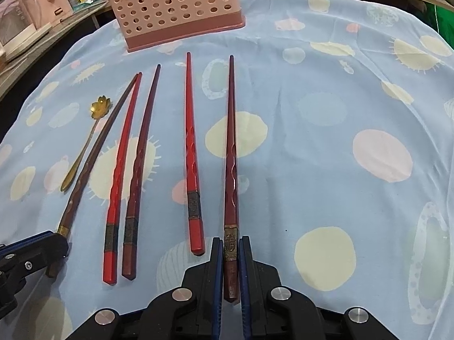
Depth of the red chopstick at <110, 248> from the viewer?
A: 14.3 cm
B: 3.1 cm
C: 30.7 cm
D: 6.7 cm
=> A
